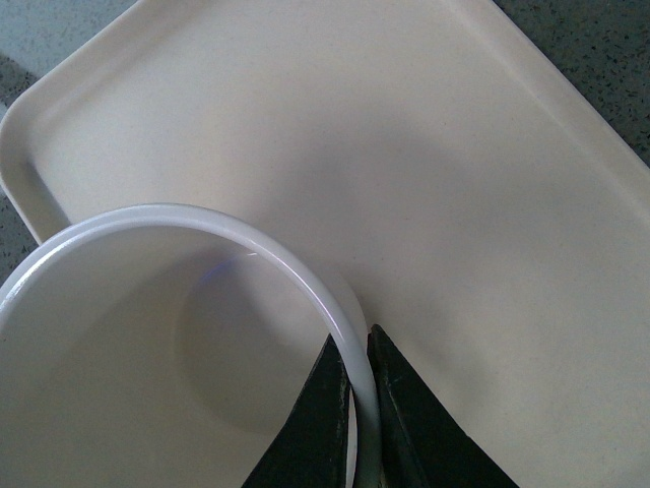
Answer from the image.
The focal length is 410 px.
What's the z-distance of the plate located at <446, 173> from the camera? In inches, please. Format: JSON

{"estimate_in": 6.9}

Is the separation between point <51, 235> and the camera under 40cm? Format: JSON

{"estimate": true}

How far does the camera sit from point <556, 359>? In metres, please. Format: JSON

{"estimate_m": 0.164}

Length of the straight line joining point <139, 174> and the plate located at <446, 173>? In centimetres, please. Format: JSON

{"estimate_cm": 13.9}

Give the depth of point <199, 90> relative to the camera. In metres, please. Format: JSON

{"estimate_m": 0.189}

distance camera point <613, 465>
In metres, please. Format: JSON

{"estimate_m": 0.159}

